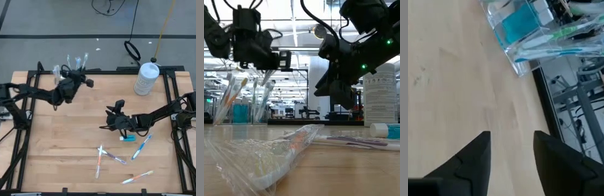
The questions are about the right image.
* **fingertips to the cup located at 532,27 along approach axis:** 28 centimeters
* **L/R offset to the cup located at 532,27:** right 6 centimeters
